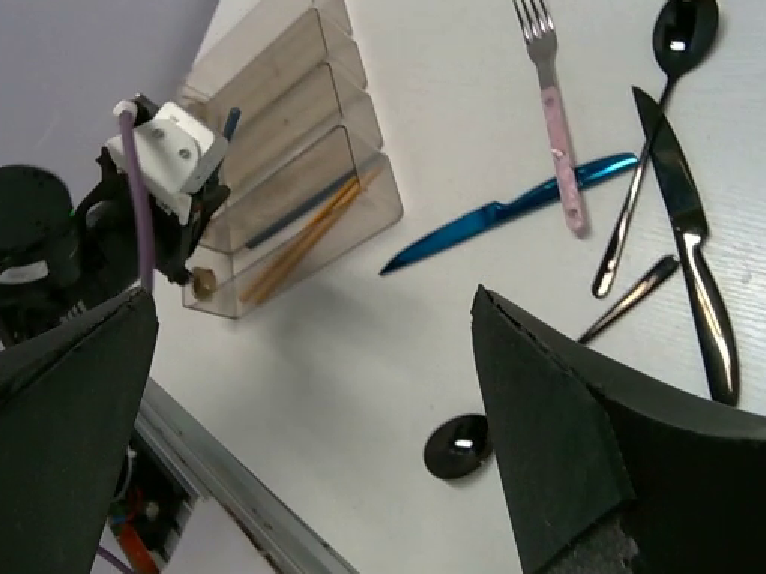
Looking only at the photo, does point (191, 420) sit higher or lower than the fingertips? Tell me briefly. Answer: Point (191, 420) is lower in the photo.
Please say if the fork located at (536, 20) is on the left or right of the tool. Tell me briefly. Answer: Right.
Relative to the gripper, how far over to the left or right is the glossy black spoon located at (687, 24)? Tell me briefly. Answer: Best guess: 22.9 cm right.
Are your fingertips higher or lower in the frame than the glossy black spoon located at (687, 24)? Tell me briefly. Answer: In the frame, the fingertips appear lower than the glossy black spoon located at (687, 24).
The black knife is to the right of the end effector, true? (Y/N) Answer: Y
